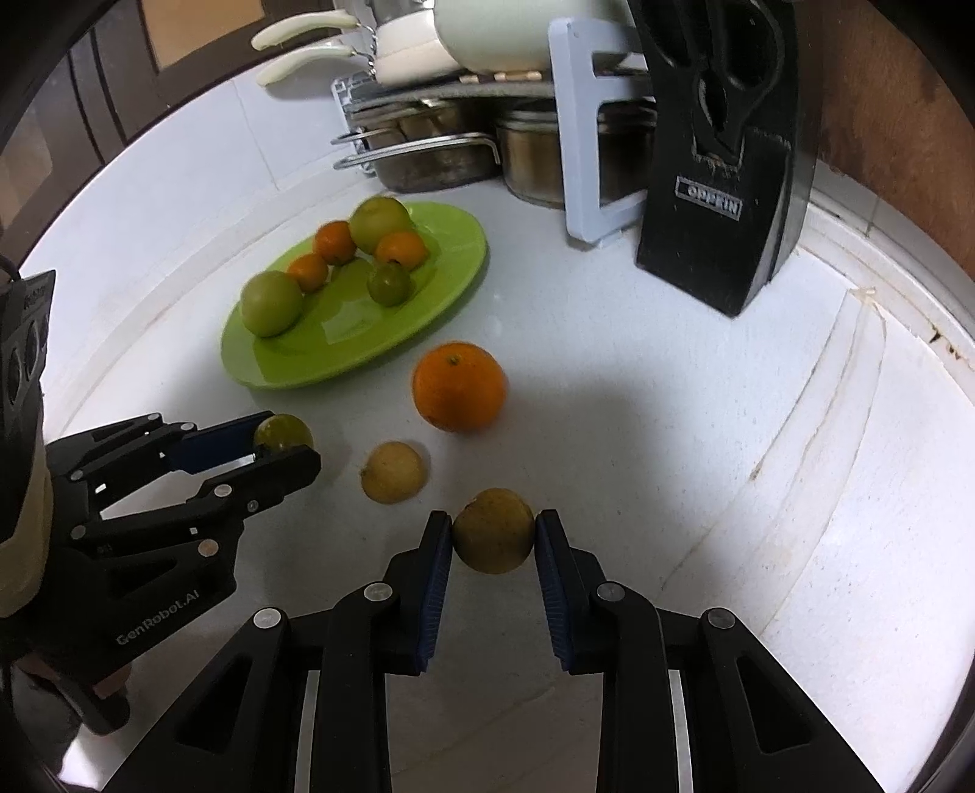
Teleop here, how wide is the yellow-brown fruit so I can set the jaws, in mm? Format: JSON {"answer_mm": 28}
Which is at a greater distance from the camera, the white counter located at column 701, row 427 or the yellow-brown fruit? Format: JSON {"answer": "white counter"}
